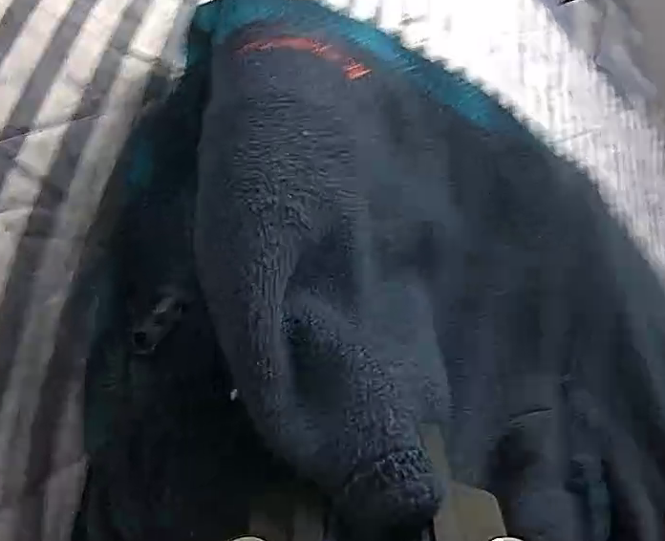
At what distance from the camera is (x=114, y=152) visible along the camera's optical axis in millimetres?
223

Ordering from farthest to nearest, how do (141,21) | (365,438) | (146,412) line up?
(141,21), (146,412), (365,438)

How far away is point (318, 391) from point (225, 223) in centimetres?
4.1

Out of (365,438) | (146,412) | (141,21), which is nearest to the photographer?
(365,438)

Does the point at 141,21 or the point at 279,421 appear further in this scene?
the point at 141,21

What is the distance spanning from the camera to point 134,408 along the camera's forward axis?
17.0 cm

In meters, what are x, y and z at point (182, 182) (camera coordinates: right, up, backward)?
(-0.051, 0.030, -0.193)

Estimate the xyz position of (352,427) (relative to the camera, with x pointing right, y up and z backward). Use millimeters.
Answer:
(3, -27, -99)

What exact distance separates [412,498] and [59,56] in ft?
0.708

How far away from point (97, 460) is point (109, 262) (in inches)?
2.84

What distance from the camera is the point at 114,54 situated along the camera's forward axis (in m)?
0.230

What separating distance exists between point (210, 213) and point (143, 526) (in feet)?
0.324

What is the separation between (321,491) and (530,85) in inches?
18.56

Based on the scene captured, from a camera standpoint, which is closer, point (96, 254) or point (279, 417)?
point (279, 417)

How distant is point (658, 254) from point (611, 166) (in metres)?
0.130

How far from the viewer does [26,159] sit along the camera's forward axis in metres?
0.197

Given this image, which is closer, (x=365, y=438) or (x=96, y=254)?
(x=365, y=438)

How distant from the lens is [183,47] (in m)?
0.256

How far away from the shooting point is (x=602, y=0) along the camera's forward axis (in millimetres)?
829

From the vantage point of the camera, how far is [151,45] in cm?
24.4

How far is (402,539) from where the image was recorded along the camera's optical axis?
0.301ft

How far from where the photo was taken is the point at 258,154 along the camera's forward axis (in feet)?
0.427

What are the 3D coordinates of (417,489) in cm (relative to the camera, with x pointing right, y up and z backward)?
(1.4, -3.6, -9.0)
